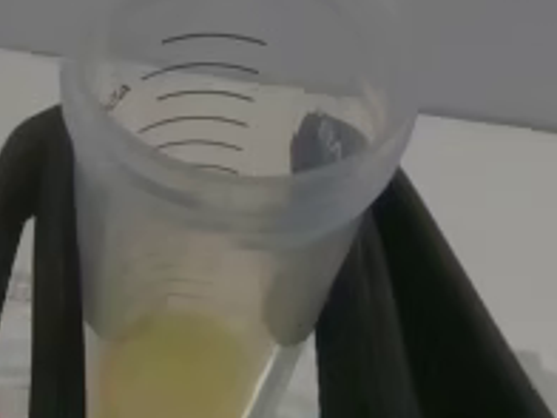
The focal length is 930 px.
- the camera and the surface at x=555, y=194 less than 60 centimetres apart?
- Yep.
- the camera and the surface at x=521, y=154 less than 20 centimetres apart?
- Nope.
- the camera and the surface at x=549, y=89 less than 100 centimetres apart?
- Yep.
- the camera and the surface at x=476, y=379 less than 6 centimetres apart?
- Nope.
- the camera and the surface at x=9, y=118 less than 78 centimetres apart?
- Yep.
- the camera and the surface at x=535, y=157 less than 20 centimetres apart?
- Nope.
